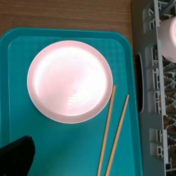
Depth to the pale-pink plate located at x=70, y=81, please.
It's about 36.9 cm away.

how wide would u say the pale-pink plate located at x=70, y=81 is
Around 18.8 cm, I'd say.

